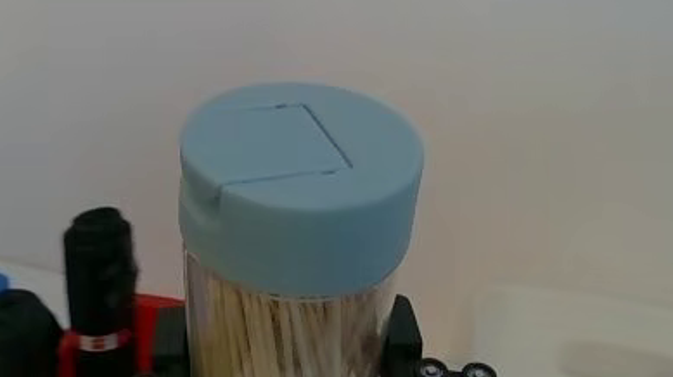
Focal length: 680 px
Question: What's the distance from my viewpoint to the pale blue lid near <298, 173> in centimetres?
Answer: Around 11.7 centimetres

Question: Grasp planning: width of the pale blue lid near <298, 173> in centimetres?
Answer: Around 4.1 centimetres

